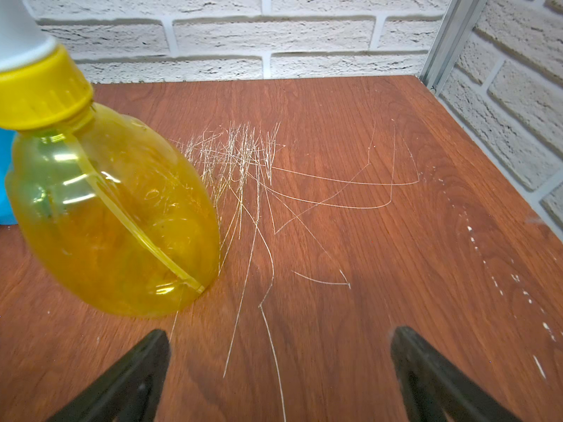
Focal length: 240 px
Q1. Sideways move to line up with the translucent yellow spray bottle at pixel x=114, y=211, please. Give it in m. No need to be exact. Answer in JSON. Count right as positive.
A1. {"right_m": -0.07}

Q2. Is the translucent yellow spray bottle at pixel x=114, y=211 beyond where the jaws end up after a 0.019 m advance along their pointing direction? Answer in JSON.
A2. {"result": true}

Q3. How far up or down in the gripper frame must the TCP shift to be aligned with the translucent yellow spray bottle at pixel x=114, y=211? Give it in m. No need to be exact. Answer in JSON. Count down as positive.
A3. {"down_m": -0.04}

